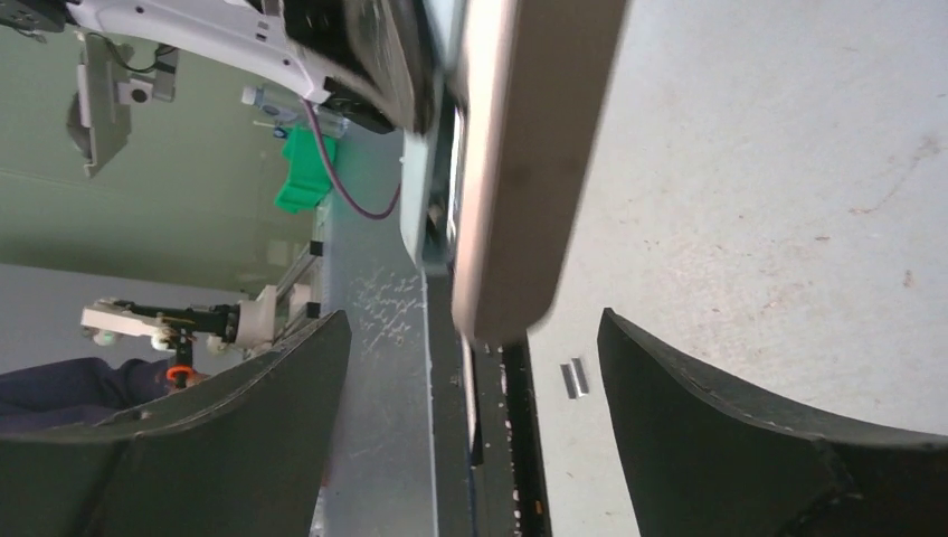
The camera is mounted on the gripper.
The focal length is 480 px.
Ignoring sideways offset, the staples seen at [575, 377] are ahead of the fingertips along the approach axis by 7 cm.
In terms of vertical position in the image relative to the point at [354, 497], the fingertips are further up.
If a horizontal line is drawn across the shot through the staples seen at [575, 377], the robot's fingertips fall above it.
